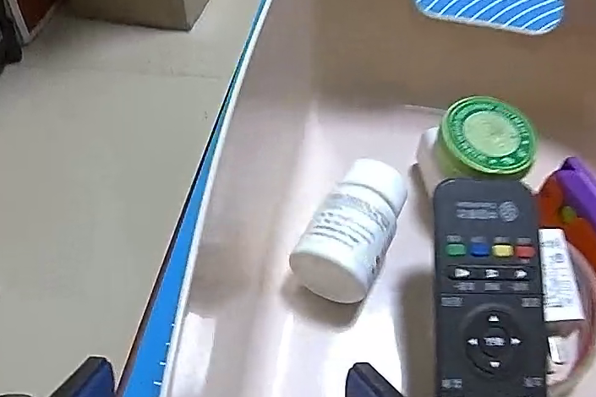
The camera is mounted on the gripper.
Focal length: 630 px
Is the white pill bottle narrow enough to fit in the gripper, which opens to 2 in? yes
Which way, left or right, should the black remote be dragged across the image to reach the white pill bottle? left
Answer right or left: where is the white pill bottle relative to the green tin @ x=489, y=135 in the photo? left
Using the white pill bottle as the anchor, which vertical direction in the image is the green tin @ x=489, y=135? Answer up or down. up
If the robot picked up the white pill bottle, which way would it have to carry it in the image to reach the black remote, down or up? down
